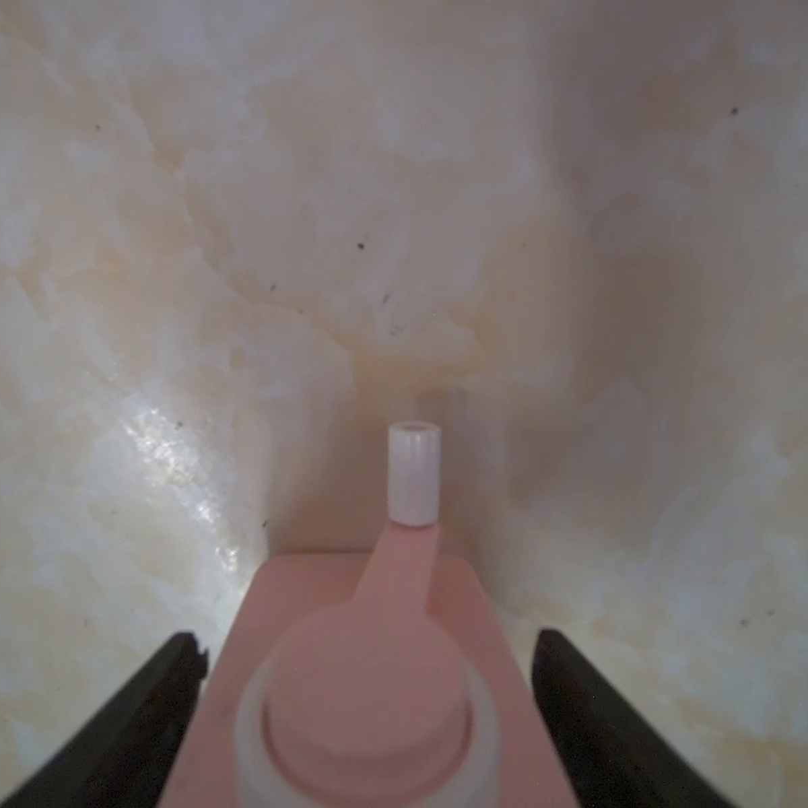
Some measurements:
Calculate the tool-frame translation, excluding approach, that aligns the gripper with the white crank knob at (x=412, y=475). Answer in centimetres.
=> Shift 1.1cm right and 2.8cm up.
